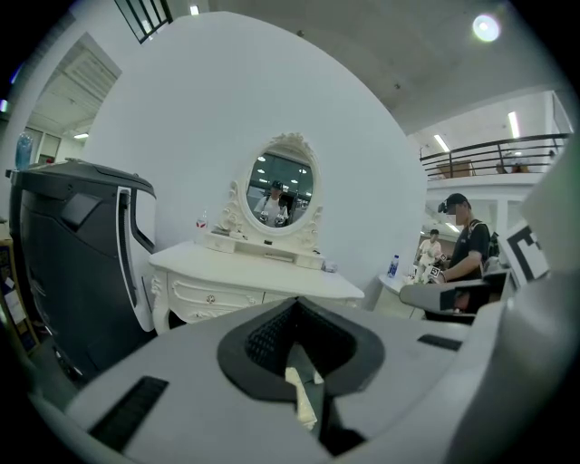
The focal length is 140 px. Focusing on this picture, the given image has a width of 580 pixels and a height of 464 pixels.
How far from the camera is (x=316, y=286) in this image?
2.006 ft

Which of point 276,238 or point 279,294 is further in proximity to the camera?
point 276,238

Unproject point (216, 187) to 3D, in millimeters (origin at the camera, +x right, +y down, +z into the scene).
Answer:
(-465, -271, 757)

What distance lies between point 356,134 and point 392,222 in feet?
2.824

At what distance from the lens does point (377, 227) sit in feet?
3.548

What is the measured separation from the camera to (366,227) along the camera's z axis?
41.29 inches

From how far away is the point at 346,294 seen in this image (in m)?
0.592

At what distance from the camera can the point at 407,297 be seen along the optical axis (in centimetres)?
13.6

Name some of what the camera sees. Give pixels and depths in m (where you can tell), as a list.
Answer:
- table [254, 277]: 0.545 m
- stool [304, 399]

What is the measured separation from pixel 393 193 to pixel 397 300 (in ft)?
3.095

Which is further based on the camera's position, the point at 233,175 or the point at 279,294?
the point at 233,175

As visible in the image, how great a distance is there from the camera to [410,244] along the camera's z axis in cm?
124.8

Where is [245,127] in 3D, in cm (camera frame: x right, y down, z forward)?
(-30.8, -68.5, 74.9)

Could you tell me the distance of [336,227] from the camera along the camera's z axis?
0.979m

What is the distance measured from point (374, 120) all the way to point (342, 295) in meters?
1.533

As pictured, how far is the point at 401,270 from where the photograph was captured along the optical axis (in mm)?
1231

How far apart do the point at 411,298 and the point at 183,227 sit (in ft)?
3.367

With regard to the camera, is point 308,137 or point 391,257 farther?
point 391,257
